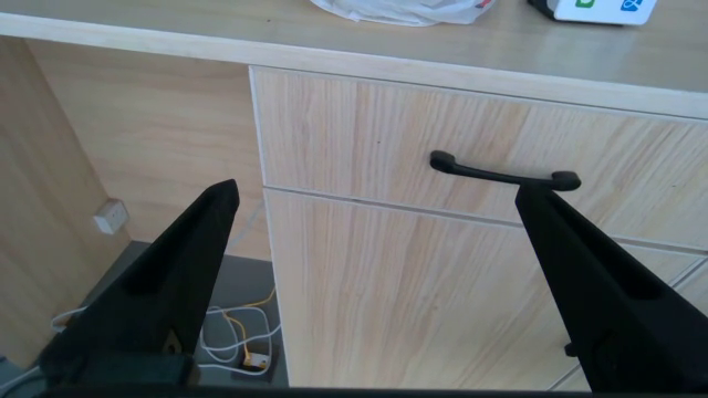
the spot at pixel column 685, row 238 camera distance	35 centimeters
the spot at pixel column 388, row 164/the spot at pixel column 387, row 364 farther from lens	The spot at pixel column 387, row 364
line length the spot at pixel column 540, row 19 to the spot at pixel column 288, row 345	60 centimeters
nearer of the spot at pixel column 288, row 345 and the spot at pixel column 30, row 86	The spot at pixel column 288, row 345
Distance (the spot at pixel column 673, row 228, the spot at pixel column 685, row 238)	2 centimeters
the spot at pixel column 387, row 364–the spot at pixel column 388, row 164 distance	43 centimeters
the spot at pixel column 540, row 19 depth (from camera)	37 centimeters
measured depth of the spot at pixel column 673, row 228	34 centimeters
